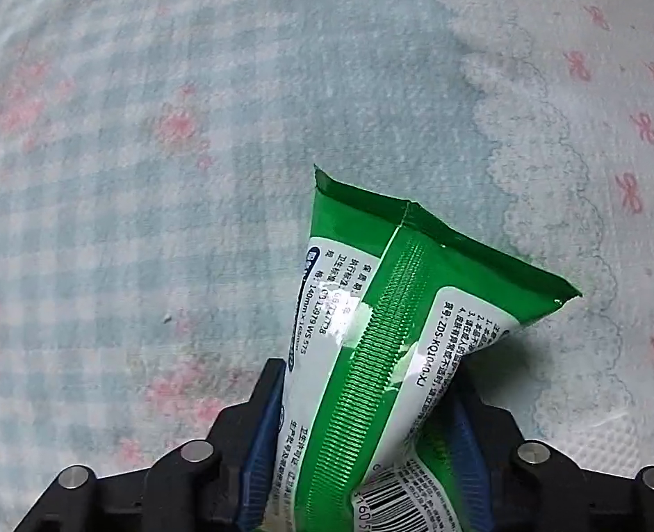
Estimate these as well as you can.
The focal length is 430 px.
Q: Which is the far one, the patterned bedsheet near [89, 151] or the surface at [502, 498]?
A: The patterned bedsheet near [89, 151].
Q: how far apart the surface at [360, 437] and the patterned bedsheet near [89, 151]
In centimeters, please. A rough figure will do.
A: 14cm.
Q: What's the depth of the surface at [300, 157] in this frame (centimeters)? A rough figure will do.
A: 14cm.
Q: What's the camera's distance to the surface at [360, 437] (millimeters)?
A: 81mm.
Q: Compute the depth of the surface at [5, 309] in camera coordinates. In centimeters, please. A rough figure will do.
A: 13cm.
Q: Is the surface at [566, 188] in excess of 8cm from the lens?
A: Yes.
